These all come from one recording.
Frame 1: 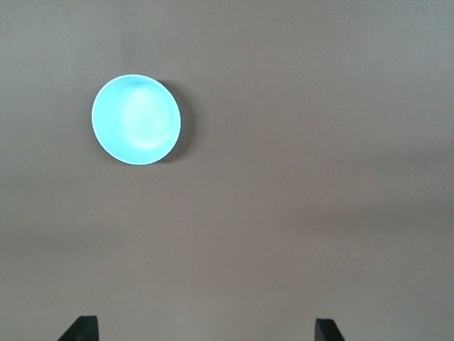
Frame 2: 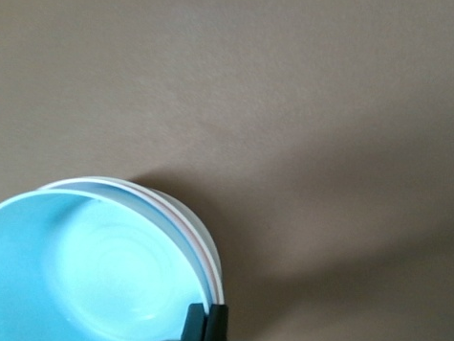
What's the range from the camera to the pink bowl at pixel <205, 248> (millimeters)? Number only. 170
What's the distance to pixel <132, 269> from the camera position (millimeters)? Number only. 201
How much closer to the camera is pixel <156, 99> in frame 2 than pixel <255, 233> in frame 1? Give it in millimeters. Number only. 375
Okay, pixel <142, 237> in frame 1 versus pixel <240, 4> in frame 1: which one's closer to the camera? pixel <240, 4> in frame 1
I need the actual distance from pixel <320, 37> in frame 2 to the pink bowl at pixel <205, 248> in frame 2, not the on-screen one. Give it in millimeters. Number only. 120
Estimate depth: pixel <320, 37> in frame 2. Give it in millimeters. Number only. 190
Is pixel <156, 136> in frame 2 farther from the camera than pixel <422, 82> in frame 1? Nope
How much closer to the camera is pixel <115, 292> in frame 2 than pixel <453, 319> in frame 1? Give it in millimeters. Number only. 404
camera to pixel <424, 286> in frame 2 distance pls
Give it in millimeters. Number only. 188
